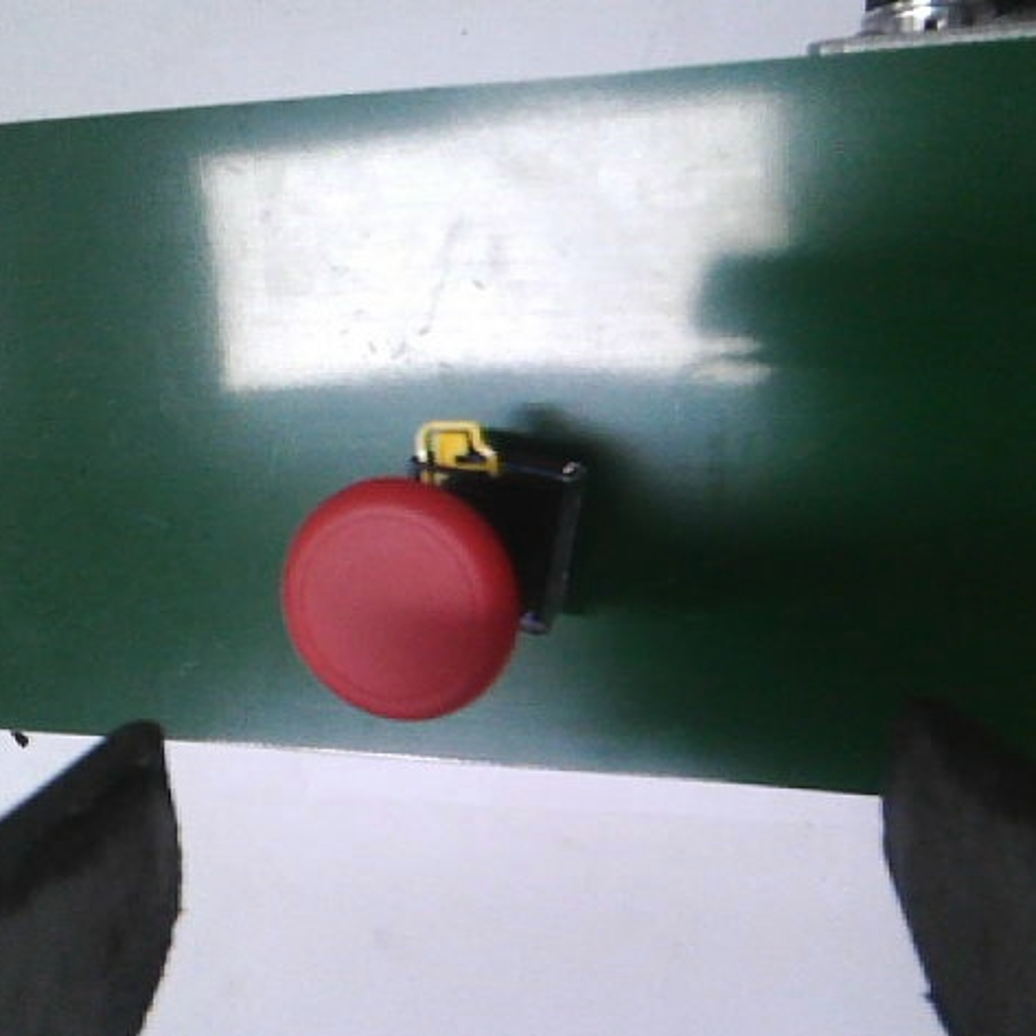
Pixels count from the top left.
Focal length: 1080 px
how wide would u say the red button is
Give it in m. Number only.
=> 0.039
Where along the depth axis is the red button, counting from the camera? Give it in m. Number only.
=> 0.168
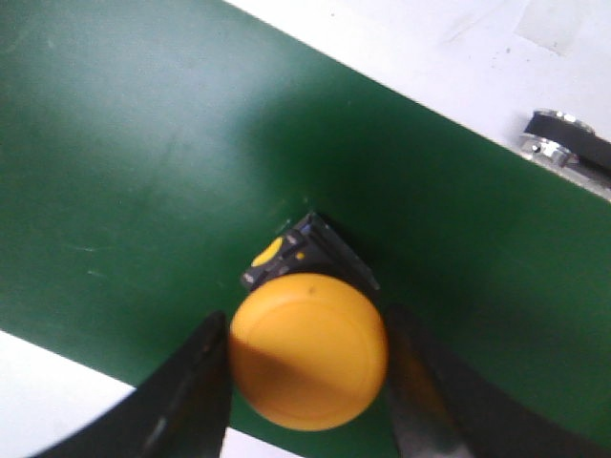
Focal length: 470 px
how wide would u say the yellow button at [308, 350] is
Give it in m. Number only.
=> 0.034
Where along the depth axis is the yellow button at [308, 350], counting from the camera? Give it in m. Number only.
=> 0.098
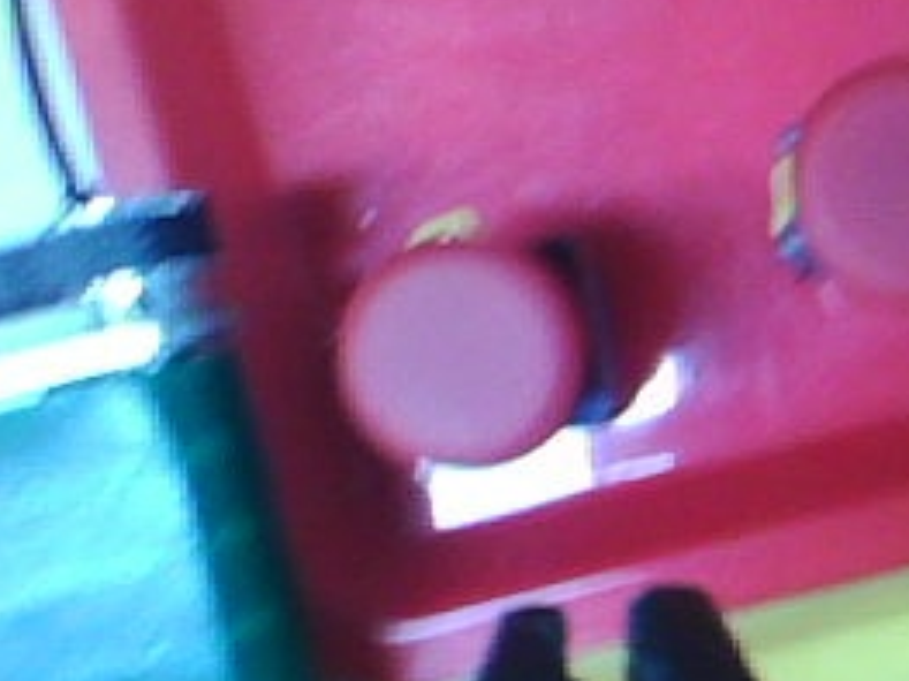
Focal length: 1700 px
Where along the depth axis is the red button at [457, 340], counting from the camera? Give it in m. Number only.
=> 0.256
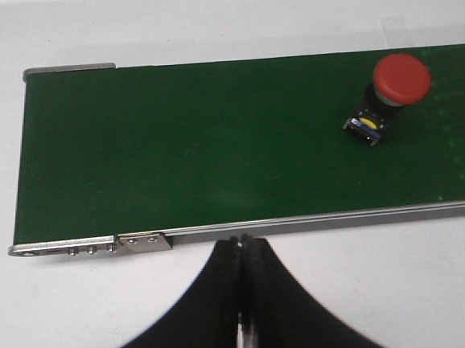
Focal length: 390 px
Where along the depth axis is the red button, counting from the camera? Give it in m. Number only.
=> 0.264
